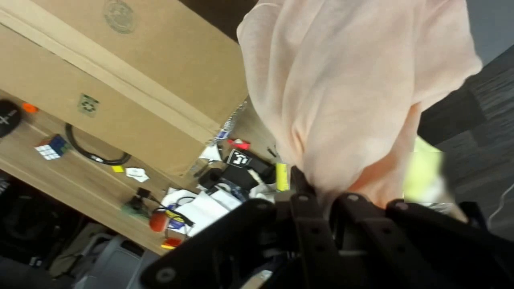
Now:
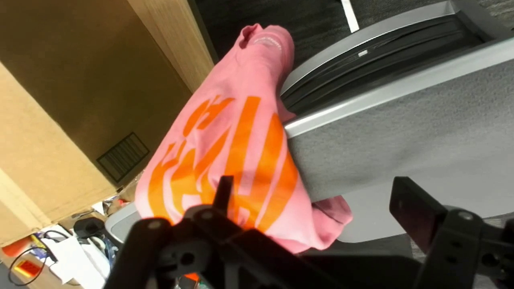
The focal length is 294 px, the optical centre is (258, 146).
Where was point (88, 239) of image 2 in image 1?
[215, 186]
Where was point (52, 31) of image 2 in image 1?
out of view
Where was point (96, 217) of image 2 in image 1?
[214, 167]
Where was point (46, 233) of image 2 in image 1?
[177, 203]
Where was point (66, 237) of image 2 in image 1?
[194, 197]
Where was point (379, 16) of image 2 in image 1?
out of view
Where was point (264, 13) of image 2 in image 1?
out of view
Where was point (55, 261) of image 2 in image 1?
[192, 225]
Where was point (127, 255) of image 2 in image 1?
on the gripper
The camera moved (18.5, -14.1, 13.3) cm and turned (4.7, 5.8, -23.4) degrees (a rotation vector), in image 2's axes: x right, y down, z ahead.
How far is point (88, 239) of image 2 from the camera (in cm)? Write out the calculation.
In image 1: (215, 186)
Lens distortion: small
With the camera's turn undone = (215, 186) rotated by (-4.7, -5.8, 23.4) degrees = (166, 184)
Parallax in x = 166 − 88 = 78 px
Pixels from centre = 166 − 258 = -92 px
Depth = (focal length × move right − pixels from centre × move ahead) ÷ parallax = (294 × 18.5 − (-92) × 13.3) ÷ 78 = (5439 − (-1223.6)) ÷ 78 = 6662.6 ÷ 78 = 85.4 cm
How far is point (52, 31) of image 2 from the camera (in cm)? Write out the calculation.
In image 1: out of view, so can't triangulate
Depth ≈ 36.5 cm
